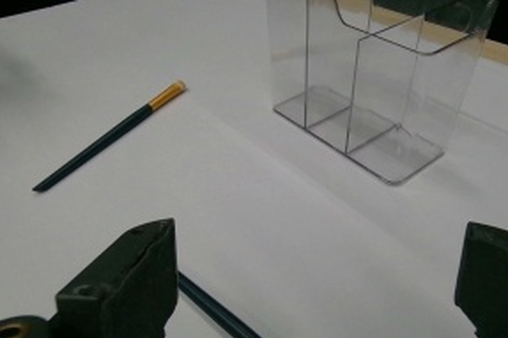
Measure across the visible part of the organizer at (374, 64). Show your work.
True span ≈ 13.4 cm
Edge pixels: (273, 92), (464, 92)
Span in the image = 464 - 273 = 191 px
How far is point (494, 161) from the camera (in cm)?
25.9
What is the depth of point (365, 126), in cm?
23.7
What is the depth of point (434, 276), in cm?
19.6
